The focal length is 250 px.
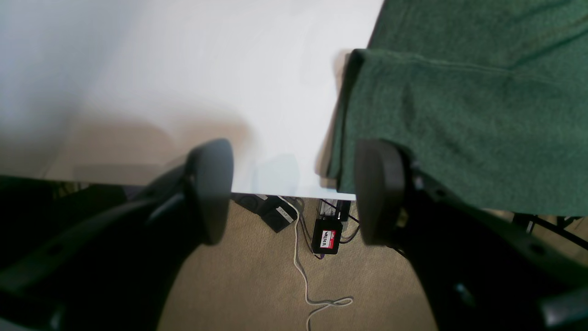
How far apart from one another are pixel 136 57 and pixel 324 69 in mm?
111

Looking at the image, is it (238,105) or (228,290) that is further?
(228,290)

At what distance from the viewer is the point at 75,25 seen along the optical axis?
0.136 m

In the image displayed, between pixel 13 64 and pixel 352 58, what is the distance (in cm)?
19.5

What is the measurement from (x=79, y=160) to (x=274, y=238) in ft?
3.055

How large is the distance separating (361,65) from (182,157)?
0.125 m

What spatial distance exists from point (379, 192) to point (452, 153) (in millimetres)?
131

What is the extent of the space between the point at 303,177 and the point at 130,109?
0.378 ft

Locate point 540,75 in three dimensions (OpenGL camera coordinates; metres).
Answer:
(0.175, 0.067, -0.177)

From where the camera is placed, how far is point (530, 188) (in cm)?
19.4

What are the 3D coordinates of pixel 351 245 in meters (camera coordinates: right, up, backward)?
(0.231, -0.337, -1.087)

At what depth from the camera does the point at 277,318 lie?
1.143m

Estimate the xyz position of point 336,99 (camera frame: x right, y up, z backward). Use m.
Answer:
(0.024, 0.045, -0.163)

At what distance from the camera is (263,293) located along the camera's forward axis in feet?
3.611

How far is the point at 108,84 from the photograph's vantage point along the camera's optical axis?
0.146 m

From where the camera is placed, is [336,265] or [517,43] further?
[336,265]

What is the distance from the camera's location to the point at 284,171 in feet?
0.557

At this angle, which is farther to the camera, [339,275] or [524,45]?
[339,275]

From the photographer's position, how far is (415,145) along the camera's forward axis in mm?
178

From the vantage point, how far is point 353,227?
105.2cm

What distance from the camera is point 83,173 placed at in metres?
0.154
